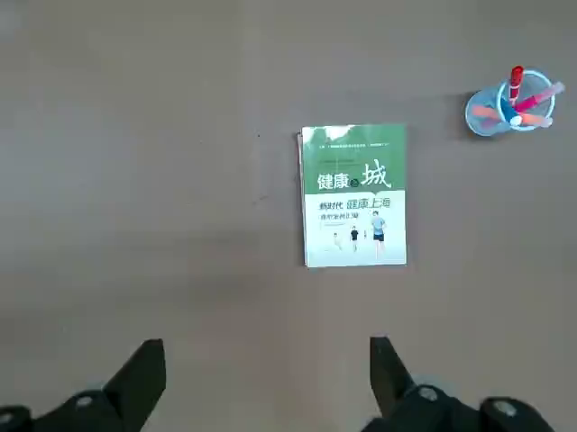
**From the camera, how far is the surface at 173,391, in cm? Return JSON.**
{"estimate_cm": 67.3}

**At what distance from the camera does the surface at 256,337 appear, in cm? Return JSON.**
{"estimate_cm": 66.3}

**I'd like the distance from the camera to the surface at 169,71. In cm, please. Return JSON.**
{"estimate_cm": 60.9}

